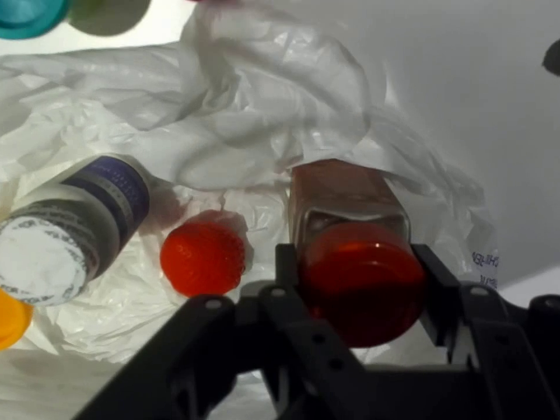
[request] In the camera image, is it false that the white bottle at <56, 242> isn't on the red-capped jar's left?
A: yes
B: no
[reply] A
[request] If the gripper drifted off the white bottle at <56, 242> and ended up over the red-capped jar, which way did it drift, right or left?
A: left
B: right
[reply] B
